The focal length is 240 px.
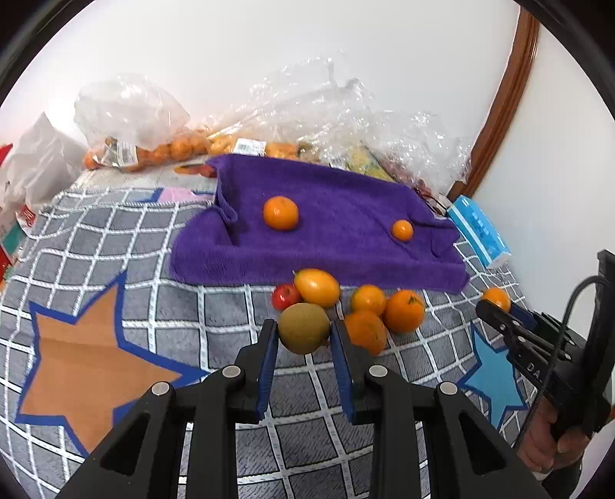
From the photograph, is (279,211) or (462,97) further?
(462,97)

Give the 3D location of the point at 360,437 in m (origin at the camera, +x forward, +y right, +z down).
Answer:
(0.128, 0.039, 0.134)

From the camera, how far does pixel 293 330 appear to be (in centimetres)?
11.0

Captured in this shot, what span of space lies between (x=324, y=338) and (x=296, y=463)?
0.303ft

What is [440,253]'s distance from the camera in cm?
32.1

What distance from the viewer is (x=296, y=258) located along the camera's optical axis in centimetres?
20.7

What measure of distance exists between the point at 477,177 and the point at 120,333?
87.3 centimetres

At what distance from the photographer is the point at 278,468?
0.100m

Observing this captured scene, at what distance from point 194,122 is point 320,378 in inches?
18.82

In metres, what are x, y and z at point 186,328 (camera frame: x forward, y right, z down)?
(0.155, -0.092, 0.059)

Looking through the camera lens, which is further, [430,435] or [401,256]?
[401,256]

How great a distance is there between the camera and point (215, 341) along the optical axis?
0.159m

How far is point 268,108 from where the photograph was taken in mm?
360

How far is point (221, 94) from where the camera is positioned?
0.362 m

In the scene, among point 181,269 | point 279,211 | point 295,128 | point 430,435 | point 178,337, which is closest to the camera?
point 430,435

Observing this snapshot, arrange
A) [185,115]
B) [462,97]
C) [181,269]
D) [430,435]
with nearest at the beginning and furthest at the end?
[430,435] → [181,269] → [185,115] → [462,97]

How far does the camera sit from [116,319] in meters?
0.138

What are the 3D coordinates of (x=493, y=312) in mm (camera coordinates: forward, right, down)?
(155, 164, 52)

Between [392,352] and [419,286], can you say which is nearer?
[392,352]

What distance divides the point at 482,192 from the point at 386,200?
0.459 m

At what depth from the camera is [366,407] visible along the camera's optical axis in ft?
0.196

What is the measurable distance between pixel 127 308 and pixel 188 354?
0.067m
